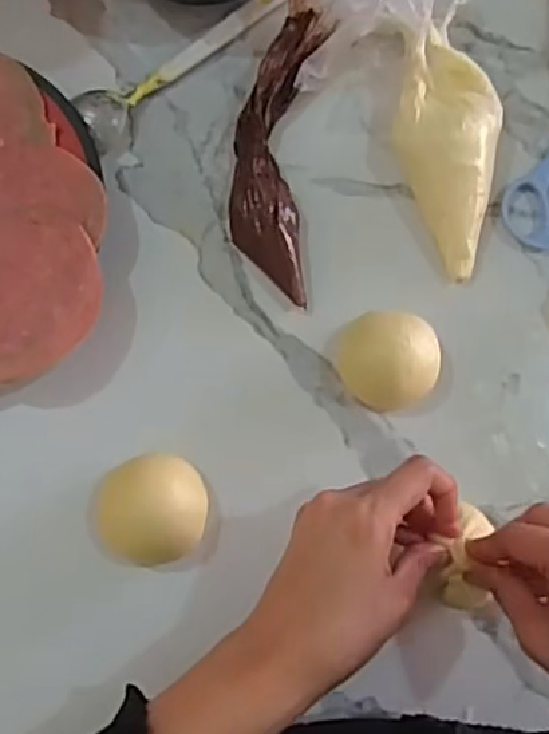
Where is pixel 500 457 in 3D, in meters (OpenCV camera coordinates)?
(0.129, 0.051, 0.475)

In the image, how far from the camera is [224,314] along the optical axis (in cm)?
48.6

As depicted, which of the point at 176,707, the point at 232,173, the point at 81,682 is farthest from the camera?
the point at 232,173

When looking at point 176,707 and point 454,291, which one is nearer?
point 176,707

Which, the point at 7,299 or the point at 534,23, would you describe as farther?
the point at 534,23

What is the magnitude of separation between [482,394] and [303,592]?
7.12 inches

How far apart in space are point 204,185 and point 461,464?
0.742 feet

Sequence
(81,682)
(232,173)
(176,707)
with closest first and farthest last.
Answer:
(176,707)
(81,682)
(232,173)

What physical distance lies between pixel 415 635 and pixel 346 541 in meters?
0.127

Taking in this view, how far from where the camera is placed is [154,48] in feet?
1.689

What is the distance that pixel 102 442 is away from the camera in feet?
1.548

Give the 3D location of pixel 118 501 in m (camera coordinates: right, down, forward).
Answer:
(-0.082, 0.070, 0.437)

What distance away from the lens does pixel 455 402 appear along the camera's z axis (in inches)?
18.95

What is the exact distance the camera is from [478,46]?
1.725ft

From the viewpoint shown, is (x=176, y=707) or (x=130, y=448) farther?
(x=130, y=448)

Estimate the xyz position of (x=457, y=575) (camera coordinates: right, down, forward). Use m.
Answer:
(0.091, 0.104, 0.420)

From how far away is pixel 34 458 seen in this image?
470 mm

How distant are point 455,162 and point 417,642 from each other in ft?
0.879

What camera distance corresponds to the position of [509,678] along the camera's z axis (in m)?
0.447

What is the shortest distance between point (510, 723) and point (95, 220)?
1.153 ft

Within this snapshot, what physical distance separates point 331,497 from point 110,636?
0.165 metres

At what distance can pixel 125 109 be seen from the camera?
0.495 metres

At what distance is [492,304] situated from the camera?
0.493 m
